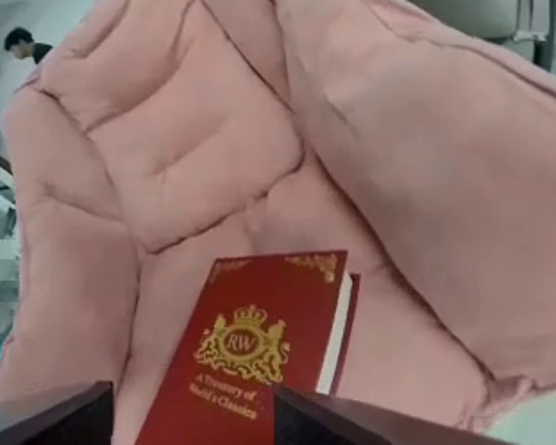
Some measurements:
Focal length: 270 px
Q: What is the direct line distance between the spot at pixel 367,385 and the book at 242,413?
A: 0.104 m
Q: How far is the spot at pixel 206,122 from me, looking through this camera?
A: 0.456 m
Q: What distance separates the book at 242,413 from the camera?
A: 0.192 m
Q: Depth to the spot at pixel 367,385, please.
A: 0.201 m
